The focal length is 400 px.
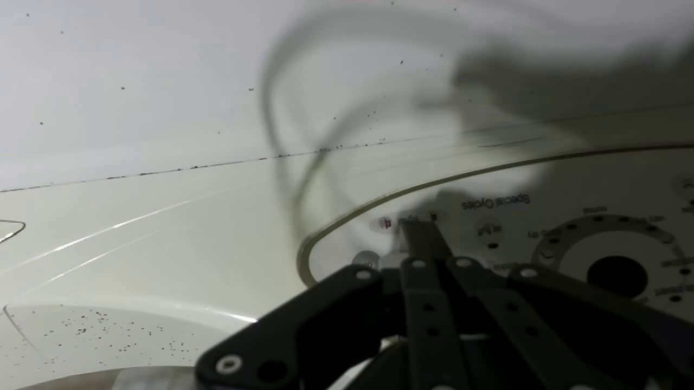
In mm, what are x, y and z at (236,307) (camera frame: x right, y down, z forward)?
(-64, 63, 228)

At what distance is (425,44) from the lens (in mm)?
216

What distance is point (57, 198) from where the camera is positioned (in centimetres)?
25.4

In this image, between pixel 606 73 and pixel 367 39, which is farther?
pixel 606 73

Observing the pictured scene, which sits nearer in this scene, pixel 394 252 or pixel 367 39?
pixel 367 39

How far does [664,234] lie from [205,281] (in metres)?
0.271

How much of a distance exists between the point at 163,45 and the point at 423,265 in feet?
0.570

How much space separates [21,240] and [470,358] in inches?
10.87

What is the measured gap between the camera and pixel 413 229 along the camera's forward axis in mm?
156

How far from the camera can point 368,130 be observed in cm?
25.2

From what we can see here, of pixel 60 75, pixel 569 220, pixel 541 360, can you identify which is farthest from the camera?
pixel 569 220

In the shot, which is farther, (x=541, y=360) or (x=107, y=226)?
(x=107, y=226)

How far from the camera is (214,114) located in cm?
23.4

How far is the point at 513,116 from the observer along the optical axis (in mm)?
254

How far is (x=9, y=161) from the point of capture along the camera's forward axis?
0.243 metres

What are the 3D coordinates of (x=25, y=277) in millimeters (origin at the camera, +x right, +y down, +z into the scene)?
(-191, 47, 236)

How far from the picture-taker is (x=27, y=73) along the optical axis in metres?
0.208

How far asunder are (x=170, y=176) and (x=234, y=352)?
0.197m

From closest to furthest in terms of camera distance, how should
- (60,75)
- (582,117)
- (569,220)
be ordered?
1. (60,75)
2. (569,220)
3. (582,117)

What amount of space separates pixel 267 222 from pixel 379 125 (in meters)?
0.092

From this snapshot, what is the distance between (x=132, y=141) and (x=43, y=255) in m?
0.087

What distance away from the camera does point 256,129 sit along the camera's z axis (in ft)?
0.801

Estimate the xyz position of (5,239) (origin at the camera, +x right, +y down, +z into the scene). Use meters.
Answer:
(-0.211, 0.026, 0.245)
